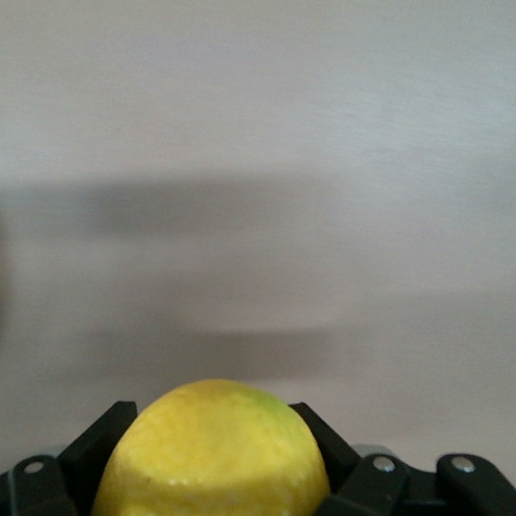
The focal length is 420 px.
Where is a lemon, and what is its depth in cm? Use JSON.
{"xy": [218, 447], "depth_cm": 10.5}
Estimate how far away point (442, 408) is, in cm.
23.2
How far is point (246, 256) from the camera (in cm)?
22.1
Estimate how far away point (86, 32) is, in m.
0.203
